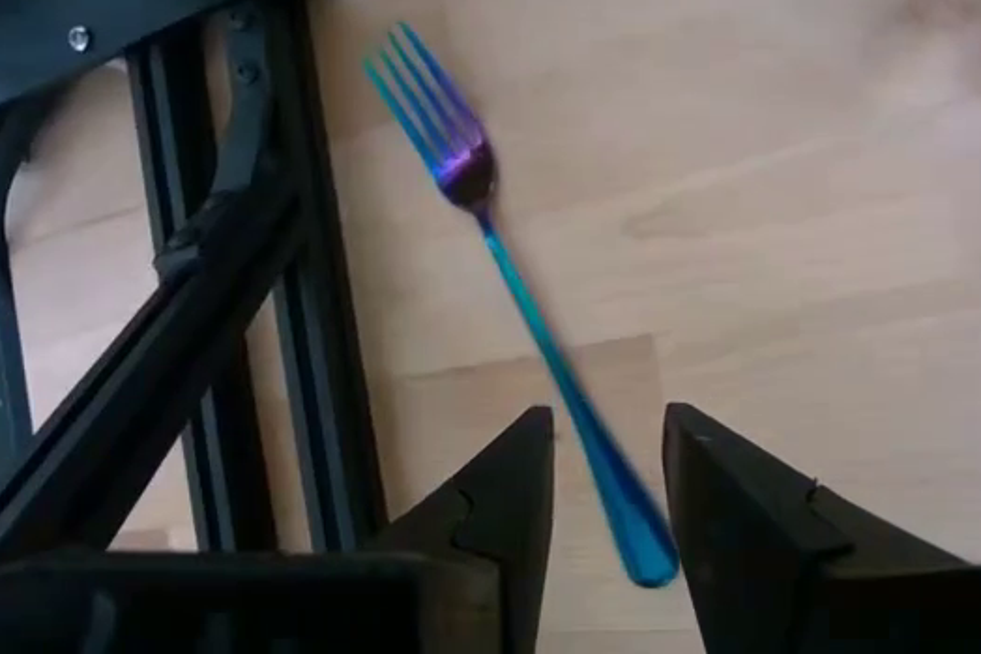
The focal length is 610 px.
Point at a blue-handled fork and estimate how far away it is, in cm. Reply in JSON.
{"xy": [528, 317], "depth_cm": 21.0}
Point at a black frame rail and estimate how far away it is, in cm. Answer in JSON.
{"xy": [315, 300], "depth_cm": 21.8}
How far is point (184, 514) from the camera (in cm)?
24.6
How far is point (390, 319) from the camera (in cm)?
22.9
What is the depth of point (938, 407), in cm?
17.2
